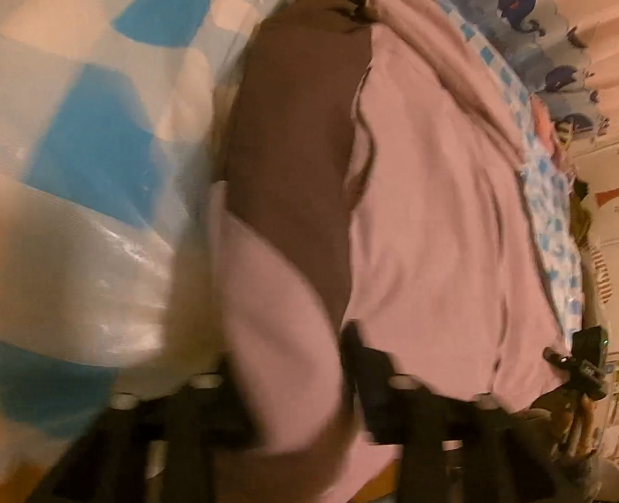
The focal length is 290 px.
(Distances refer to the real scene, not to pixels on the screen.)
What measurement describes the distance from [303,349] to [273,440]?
0.101ft

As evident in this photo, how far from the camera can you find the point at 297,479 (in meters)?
0.08

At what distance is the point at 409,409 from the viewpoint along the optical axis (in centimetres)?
6.6

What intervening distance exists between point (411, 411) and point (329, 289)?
4.8 cm

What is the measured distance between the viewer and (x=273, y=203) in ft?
0.32

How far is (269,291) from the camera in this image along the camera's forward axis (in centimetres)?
8.5

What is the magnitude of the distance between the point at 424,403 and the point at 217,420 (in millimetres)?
57

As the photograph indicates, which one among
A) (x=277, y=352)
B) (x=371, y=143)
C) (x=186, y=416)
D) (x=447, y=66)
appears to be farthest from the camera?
(x=447, y=66)

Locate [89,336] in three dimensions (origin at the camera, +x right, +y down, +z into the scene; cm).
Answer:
(-8.0, 3.1, 7.9)

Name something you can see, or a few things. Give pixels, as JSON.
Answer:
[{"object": "large pink garment", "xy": [435, 213]}, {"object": "blue-and-white checked sheet", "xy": [86, 148]}, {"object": "dark brown panel", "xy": [300, 148]}, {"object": "blue whale-print cloth", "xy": [523, 13]}]

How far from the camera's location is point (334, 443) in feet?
0.27

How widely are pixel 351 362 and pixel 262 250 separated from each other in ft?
0.16

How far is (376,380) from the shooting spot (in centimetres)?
8.0

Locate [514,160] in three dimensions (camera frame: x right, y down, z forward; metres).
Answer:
(0.335, -0.150, 0.363)

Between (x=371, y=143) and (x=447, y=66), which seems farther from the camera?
(x=447, y=66)

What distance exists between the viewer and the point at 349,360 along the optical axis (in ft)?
0.30

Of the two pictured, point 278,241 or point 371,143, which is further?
point 371,143

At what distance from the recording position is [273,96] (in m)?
0.12
